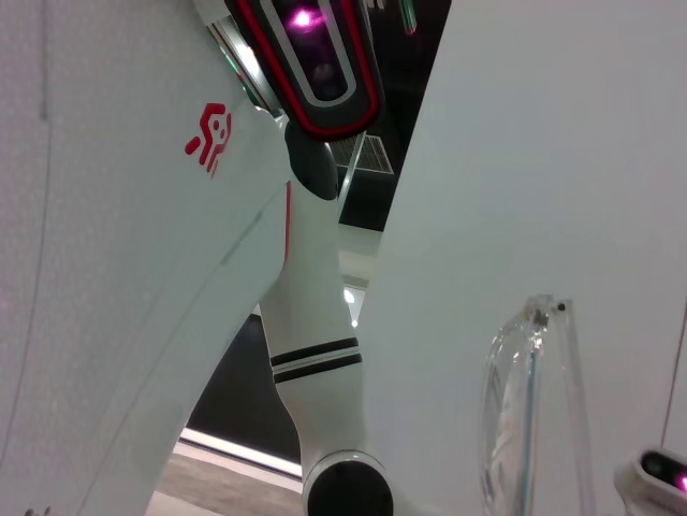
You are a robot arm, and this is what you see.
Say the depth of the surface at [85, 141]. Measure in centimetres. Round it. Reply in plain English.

About 20 cm from the camera.

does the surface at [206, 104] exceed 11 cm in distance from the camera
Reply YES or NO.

YES

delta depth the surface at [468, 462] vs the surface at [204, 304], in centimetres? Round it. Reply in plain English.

Roughly 44 cm.

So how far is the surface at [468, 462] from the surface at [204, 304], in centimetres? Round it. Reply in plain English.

Somewhere around 53 cm.

